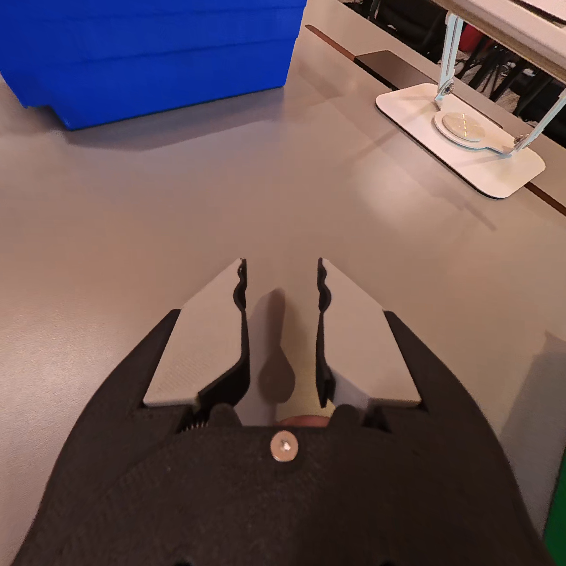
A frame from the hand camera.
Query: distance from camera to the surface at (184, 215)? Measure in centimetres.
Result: 20.7 centimetres
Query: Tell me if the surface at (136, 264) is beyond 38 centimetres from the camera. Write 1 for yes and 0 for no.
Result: 0
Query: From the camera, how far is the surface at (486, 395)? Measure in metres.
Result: 0.178 metres
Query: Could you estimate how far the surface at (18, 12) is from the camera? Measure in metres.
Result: 0.154 metres
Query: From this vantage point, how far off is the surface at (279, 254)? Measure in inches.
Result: 8.1 inches
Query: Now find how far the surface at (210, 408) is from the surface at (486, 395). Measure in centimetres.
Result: 21.2 centimetres
